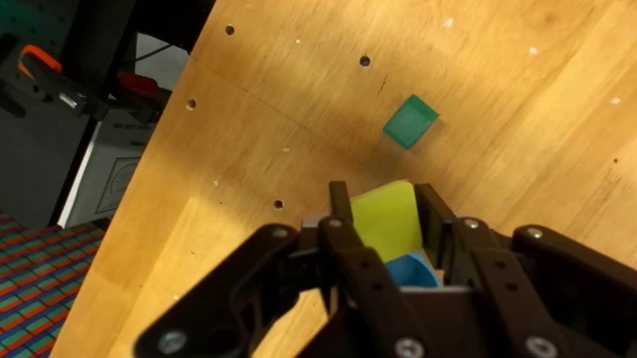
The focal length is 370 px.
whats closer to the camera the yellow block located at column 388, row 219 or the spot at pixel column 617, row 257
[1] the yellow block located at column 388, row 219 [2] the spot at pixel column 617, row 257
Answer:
1
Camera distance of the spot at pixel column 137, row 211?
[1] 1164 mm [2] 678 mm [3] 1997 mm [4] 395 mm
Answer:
4
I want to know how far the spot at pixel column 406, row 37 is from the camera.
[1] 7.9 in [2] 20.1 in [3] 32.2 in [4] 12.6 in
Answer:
4
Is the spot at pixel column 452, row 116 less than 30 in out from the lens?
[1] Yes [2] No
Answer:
1
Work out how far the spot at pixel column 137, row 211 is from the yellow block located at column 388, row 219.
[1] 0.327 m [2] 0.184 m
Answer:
1
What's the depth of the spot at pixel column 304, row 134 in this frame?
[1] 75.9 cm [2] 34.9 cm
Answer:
2
